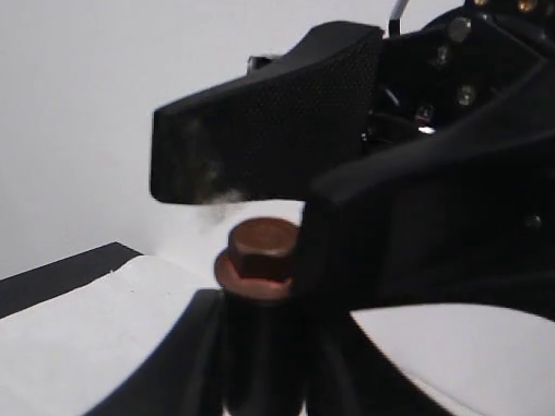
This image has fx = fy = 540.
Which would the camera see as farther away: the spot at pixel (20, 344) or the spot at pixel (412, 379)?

the spot at pixel (412, 379)

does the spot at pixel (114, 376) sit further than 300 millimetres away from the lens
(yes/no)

Yes

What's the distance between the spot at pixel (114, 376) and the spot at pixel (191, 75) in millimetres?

Estimated: 414 millimetres.

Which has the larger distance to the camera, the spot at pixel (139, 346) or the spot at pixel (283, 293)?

The spot at pixel (139, 346) is deeper.

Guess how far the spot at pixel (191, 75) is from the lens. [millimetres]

Estimated at 767 millimetres.

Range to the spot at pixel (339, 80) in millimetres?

Approximately 148 millimetres.

